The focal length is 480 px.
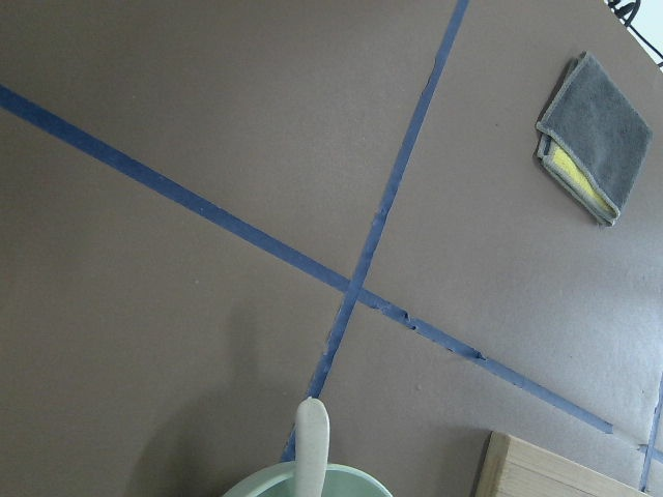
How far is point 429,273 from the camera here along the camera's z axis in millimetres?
362

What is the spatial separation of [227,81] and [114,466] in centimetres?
22.6

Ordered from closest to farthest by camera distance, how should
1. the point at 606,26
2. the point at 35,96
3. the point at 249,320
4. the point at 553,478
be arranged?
the point at 35,96
the point at 249,320
the point at 553,478
the point at 606,26

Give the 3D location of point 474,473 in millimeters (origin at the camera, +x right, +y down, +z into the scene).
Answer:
(111, 173, 373)

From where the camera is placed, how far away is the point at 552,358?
16.76 inches

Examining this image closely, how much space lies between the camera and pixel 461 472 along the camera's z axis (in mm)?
367

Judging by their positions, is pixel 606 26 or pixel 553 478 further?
pixel 606 26

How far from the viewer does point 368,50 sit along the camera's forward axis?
346 mm

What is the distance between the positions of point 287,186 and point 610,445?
40.3 cm

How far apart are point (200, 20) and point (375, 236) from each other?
0.578 feet

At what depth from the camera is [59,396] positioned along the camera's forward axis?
0.793ft

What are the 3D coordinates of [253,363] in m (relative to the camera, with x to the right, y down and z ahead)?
(-0.048, 0.068, 0.292)

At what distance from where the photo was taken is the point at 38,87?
0.245 metres

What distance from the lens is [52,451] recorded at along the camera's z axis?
0.239 m

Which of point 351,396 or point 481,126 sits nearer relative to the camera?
point 351,396

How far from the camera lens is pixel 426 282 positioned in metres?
0.361

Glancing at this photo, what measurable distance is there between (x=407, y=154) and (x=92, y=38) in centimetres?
21.4

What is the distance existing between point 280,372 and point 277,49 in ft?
0.677

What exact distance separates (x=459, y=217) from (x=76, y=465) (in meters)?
0.300

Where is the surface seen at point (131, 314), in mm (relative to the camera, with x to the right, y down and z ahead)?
(-108, 34, 260)

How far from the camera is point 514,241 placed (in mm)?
410

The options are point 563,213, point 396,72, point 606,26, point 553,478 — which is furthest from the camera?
point 606,26

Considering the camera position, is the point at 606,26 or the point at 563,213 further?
the point at 606,26
